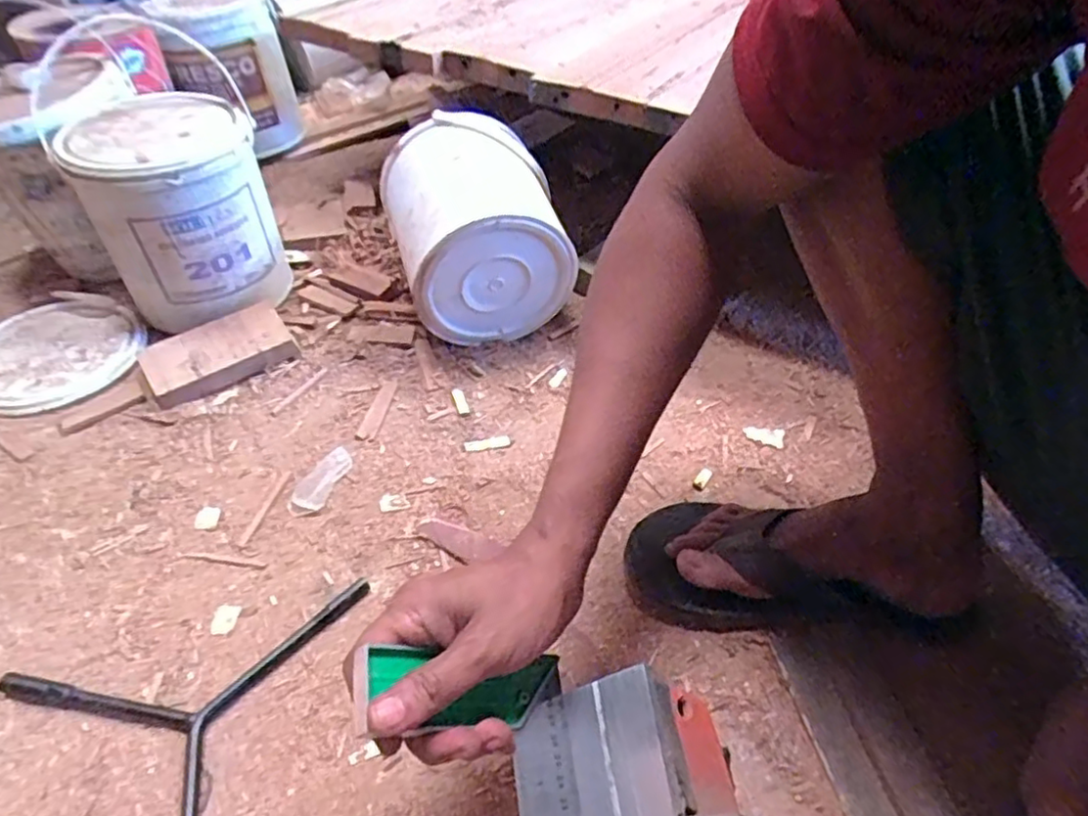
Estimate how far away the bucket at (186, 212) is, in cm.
71.1
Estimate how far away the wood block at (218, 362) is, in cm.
69.6
